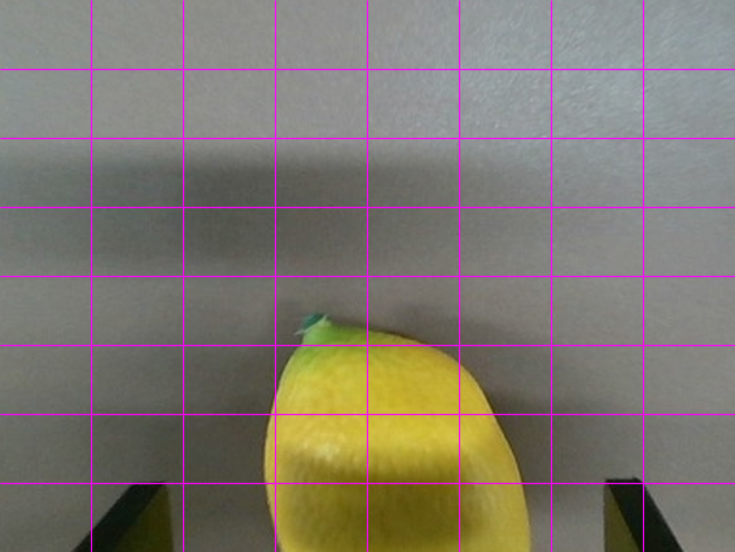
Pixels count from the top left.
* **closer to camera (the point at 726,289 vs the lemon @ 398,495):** the lemon @ 398,495
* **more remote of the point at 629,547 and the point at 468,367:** the point at 468,367
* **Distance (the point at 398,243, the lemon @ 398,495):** 68 mm
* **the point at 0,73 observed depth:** 203 mm
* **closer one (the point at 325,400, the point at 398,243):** the point at 325,400
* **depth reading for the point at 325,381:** 177 mm
